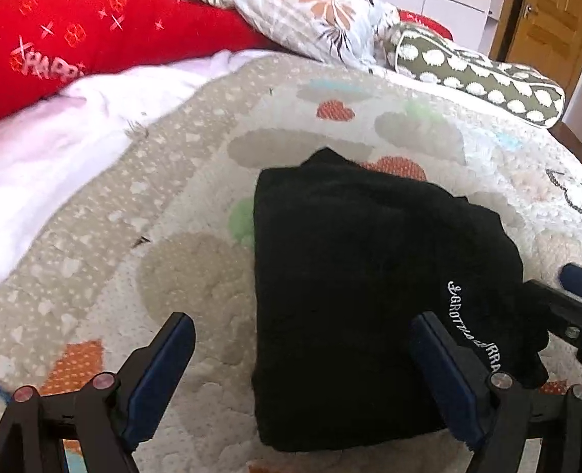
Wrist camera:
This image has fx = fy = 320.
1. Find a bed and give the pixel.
497,161
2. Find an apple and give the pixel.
The camera can't see the apple from here.
